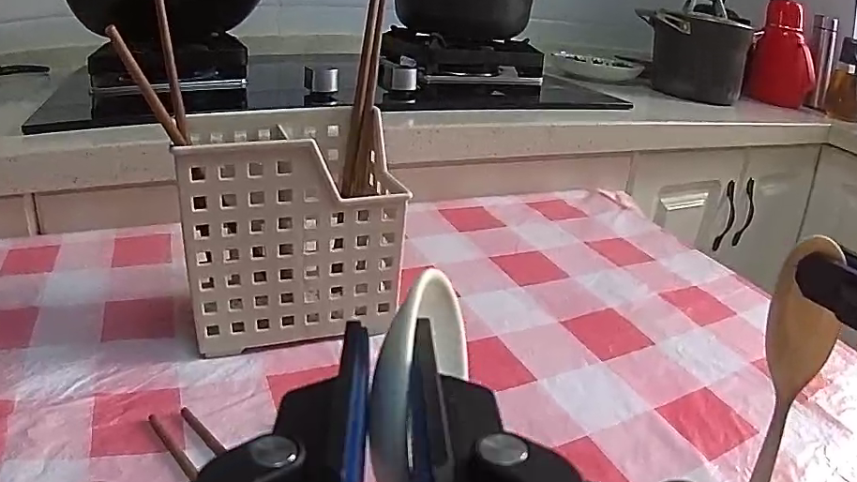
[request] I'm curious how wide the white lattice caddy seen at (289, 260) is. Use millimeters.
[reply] 140 mm
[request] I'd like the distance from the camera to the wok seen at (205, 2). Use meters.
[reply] 0.671 m
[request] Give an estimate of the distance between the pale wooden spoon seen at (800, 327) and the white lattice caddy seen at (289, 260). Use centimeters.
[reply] 28.5 cm
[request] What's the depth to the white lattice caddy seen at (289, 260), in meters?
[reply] 0.358 m
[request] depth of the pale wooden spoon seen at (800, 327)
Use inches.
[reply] 7.0 in
